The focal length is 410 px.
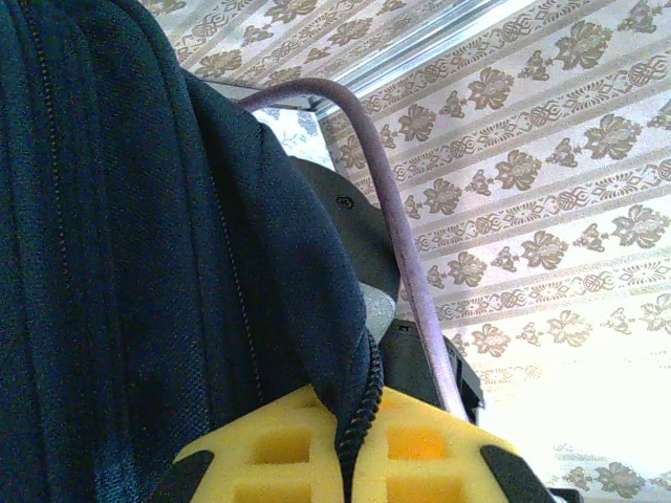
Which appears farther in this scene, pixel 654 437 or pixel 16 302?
pixel 654 437

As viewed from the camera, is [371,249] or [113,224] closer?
[113,224]

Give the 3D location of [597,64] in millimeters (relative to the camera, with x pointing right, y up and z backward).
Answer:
(376, 274, -588)

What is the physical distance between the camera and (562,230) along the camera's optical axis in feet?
2.17

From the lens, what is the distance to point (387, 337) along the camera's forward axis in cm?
19.6

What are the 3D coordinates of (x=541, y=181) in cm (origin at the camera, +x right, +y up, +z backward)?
(32.9, 11.4, -66.0)

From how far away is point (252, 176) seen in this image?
0.314ft

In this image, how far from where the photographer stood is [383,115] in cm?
76.7

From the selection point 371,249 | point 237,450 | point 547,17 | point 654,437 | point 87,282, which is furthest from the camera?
point 654,437

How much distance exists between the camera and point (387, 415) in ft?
0.24

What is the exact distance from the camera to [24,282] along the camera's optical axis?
79mm

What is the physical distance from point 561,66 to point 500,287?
367mm

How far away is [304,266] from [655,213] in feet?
2.28

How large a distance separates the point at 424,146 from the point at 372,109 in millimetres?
125

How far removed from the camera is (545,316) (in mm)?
703

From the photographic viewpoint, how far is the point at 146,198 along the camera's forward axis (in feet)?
0.30

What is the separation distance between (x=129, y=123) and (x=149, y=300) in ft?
0.13
